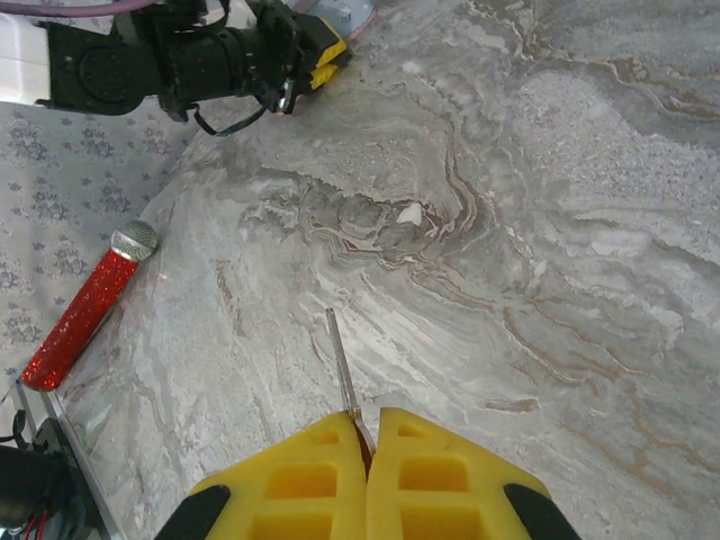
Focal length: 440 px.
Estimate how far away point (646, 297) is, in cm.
18.9
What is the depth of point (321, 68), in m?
0.46
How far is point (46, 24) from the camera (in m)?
0.30
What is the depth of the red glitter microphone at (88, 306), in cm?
50.5
